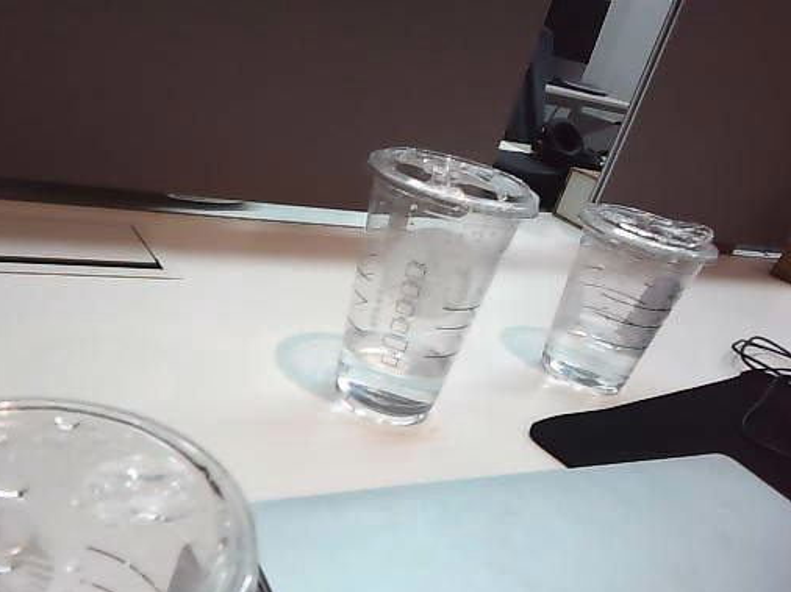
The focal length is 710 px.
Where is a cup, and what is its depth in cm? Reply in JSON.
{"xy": [446, 211], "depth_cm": 36.2}
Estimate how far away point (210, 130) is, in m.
0.65
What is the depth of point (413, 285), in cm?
38.6
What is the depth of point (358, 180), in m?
0.75
